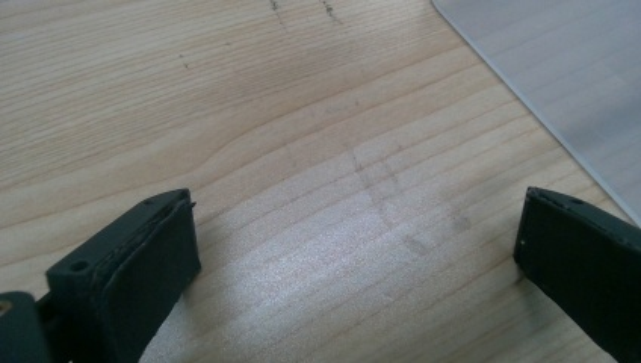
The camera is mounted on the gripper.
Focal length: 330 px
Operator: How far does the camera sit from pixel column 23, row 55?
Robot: 13.1 centimeters
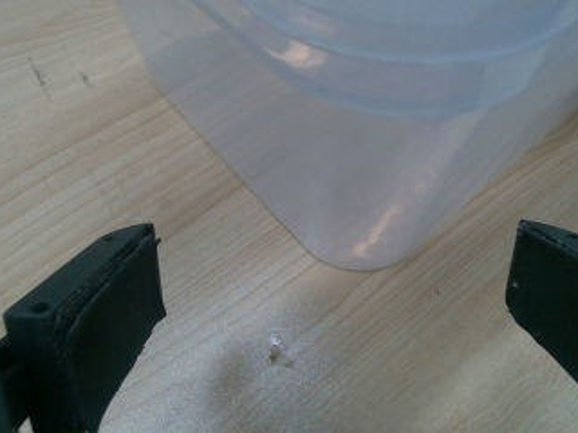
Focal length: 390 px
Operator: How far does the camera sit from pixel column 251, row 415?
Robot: 12.8 centimeters
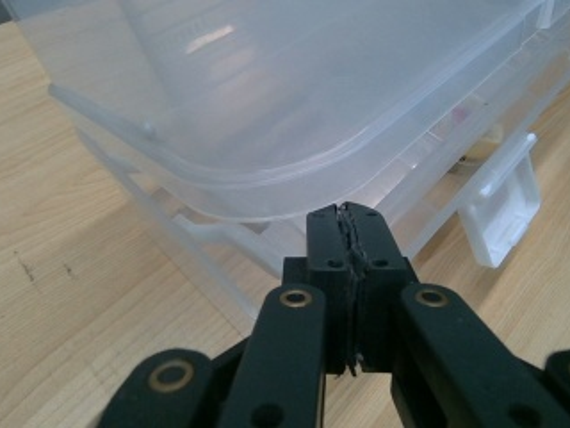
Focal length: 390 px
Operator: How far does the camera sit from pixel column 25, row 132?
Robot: 33.5 centimeters
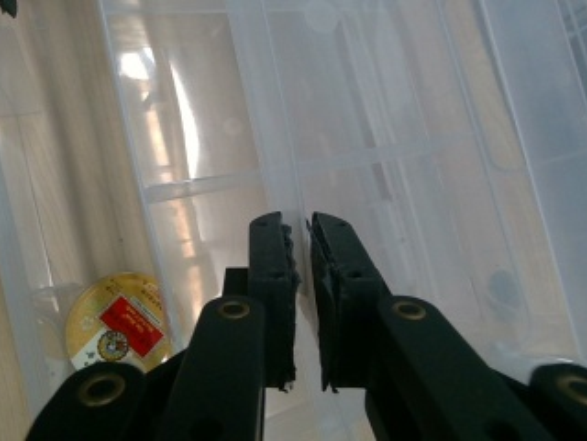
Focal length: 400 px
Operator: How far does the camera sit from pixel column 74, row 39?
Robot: 27.1 centimeters
